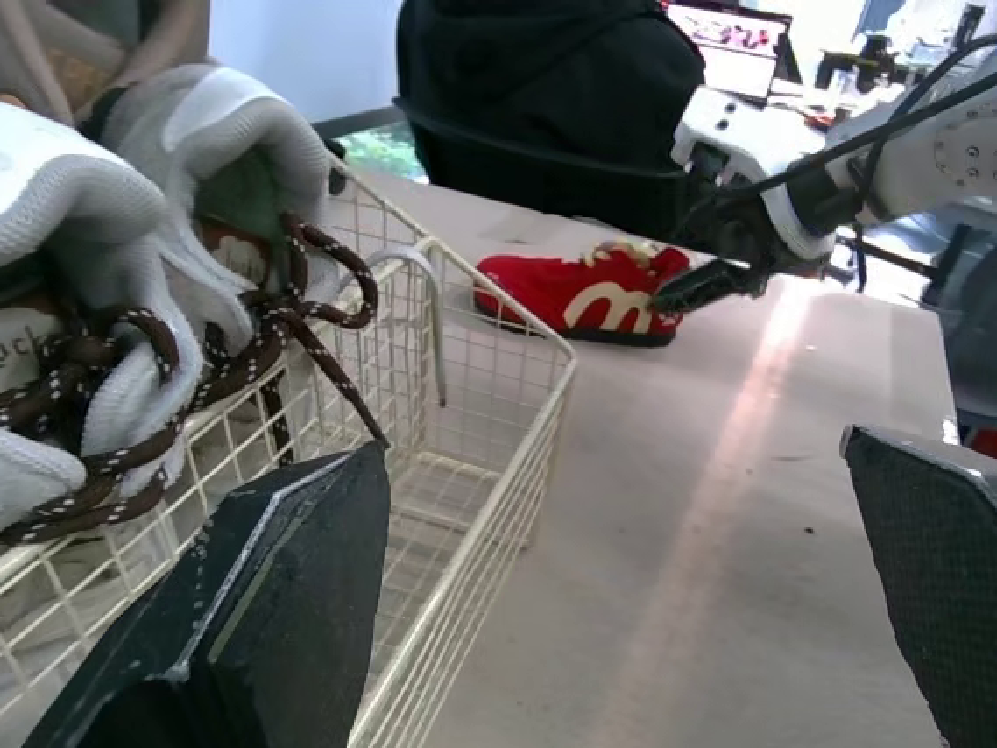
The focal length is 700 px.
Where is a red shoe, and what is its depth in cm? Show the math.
Location: (591, 298)
Opposite edges: (578, 339), (584, 258)
Apparent span = √((584 - 578)² + (339 - 258)²) = 81 px
Physical span ≈ 5.7 cm
Depth = focal length × physical span / apparent span = 700 × 5.7 / 81 = 49.3 cm
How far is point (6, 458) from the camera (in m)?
0.121
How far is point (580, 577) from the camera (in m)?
0.323
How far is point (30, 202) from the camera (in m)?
0.115
